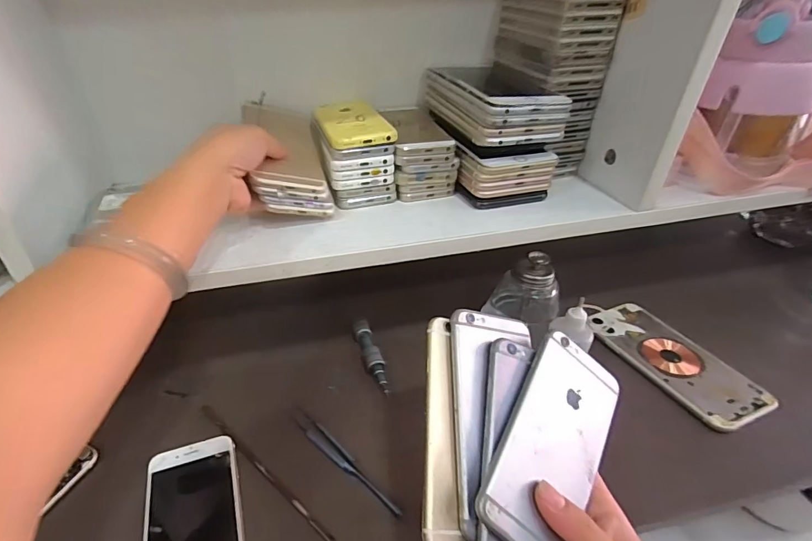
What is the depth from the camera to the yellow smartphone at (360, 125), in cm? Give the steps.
Opposite edges: (313, 112), (397, 138)
Actual span across the view ≈ 8.5 cm
Span in the image = √((397 − 313)² + (138 − 112)²) = 88 px
Focal length ≈ 430 px
Depth = focal length × actual span / span in the image = 430 × 8.5 / 88 = 41.5 cm
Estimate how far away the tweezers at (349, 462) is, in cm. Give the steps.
Opposite edges: (295, 413), (400, 517)
Actual span across the view ≈ 11.6 cm
Span in the image = √((400 − 295)² + (517 − 413)²) = 148 px
Depth = focal length × actual span / span in the image = 430 × 11.6 / 148 = 33.7 cm
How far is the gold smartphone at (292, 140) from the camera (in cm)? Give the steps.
Opposite edges: (275, 106), (275, 186)
Actual span across the view ≈ 7.5 cm
Span in the image = 186 − 106 = 80 px
Depth = focal length × actual span / span in the image = 430 × 7.5 / 80 = 40.3 cm
